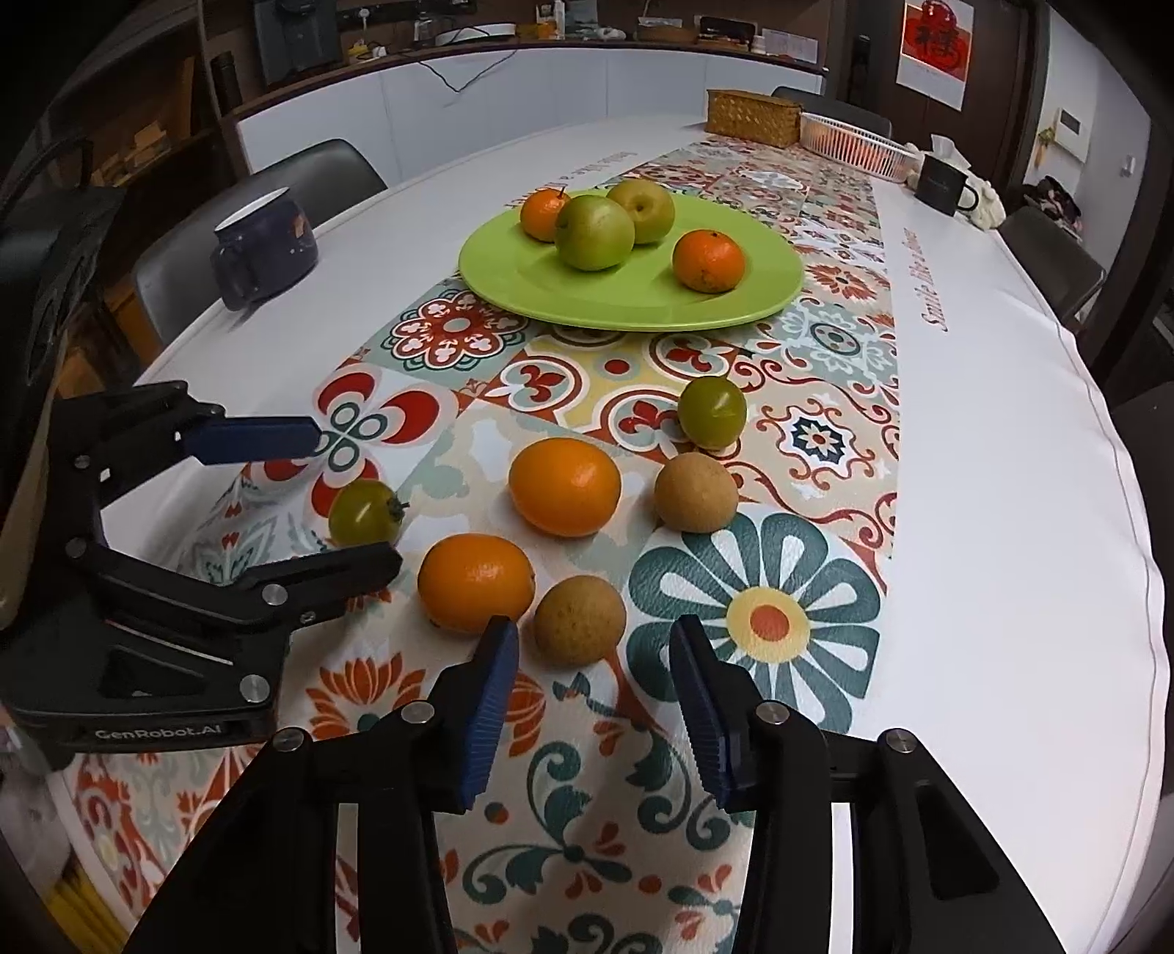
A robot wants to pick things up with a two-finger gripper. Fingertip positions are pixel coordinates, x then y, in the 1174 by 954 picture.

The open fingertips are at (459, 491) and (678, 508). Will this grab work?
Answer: No

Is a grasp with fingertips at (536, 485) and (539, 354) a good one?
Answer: No

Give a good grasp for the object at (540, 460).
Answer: [[506, 568], [622, 455]]

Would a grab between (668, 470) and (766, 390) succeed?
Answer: No

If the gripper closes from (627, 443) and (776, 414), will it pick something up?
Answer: Yes

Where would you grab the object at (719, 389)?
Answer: [[650, 413], [766, 444]]

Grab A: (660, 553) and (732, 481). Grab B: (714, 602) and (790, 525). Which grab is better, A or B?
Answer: A

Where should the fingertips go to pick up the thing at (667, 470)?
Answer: [[630, 455], [768, 561]]

